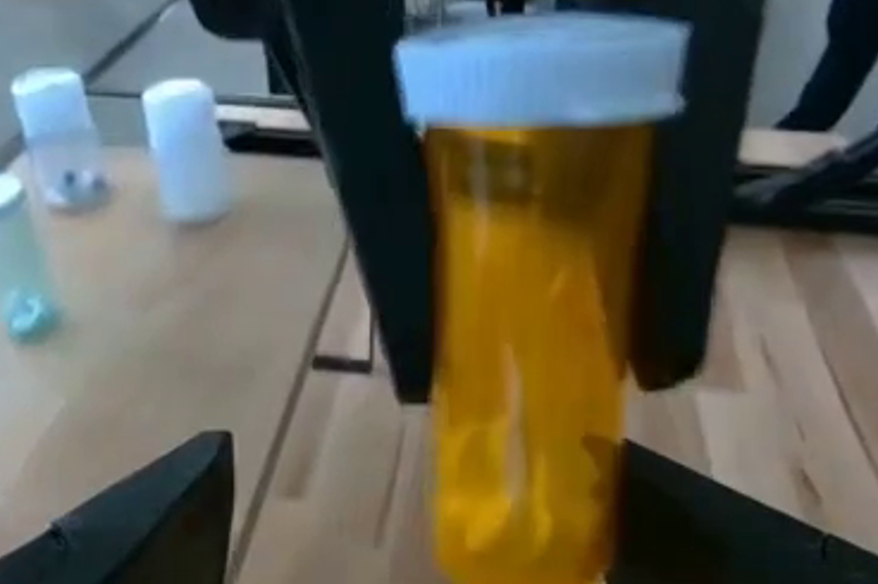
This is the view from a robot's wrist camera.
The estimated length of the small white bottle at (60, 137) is 6.8 centimeters.
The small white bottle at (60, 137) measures 3.5 centimeters across.
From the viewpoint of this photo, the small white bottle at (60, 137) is 37.1 centimeters away.
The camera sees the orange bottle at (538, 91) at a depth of 7.2 centimeters.
